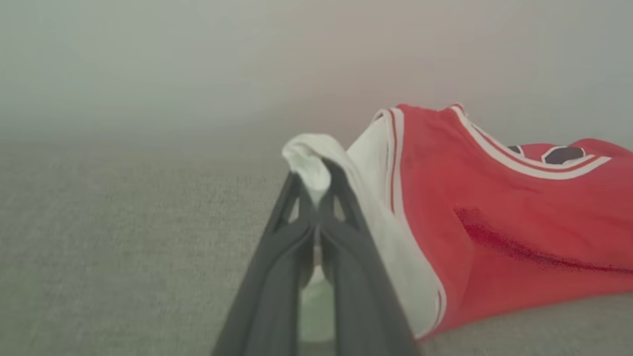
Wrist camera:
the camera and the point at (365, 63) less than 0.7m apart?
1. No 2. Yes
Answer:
2.
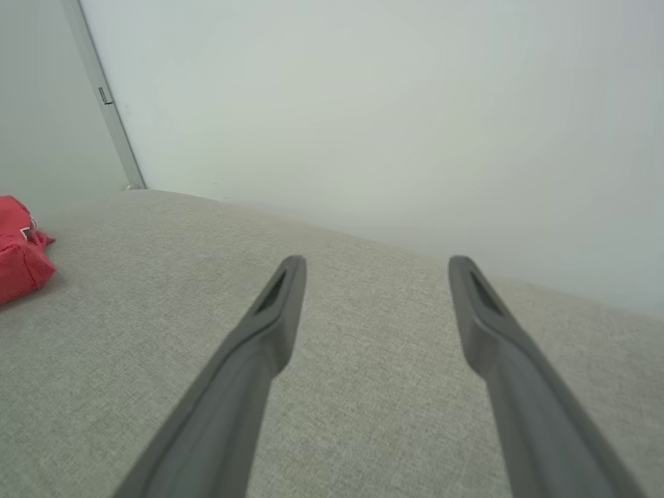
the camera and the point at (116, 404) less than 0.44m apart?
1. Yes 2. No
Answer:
1.
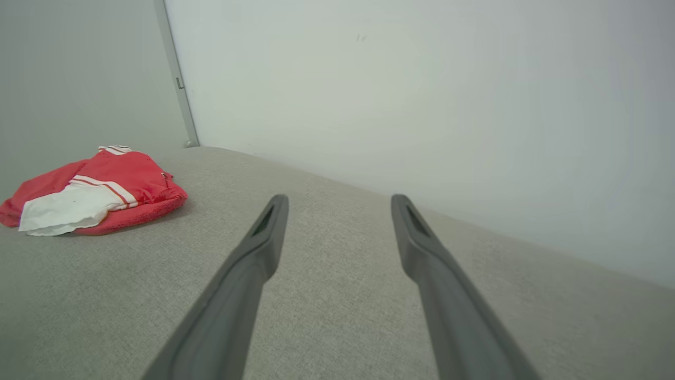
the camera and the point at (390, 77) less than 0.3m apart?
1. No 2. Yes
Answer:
1.
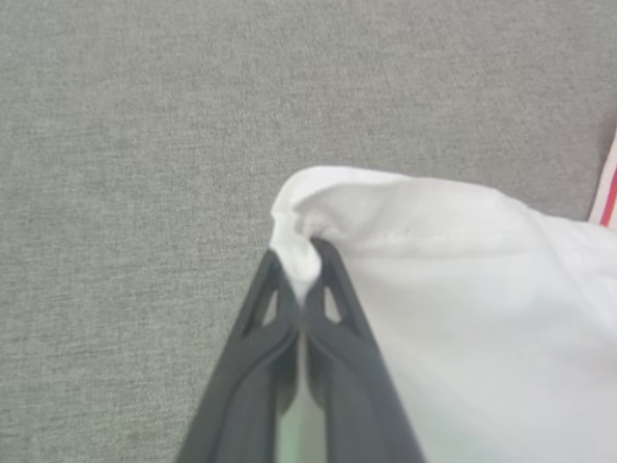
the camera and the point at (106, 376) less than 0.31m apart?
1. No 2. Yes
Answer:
2.
